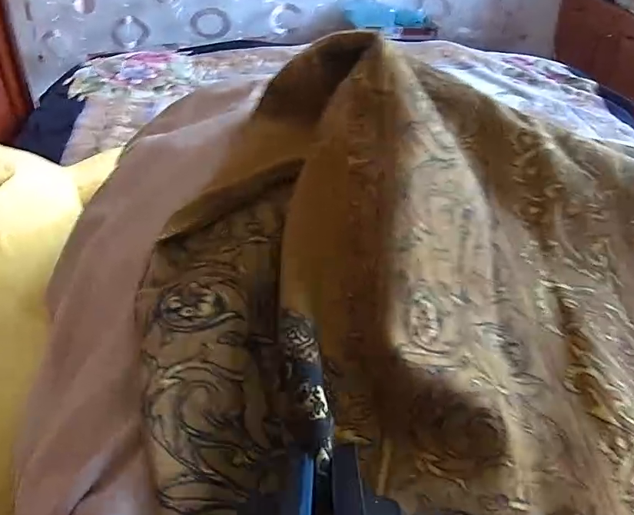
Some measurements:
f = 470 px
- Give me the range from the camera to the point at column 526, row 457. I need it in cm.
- From the lens, the point at column 526, row 457 is about 10.9 centimetres away.
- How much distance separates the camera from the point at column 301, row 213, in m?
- The point at column 301, row 213 is at a depth of 0.146 metres.
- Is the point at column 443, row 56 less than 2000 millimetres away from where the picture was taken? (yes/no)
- yes
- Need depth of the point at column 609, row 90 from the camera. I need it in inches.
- From the viewpoint of this photo, the point at column 609, row 90 is 44.5 inches away.
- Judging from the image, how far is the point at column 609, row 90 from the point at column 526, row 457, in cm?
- The distance separating the point at column 609, row 90 and the point at column 526, row 457 is roughly 140.3 centimetres.
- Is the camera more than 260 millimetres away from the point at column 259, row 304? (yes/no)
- no
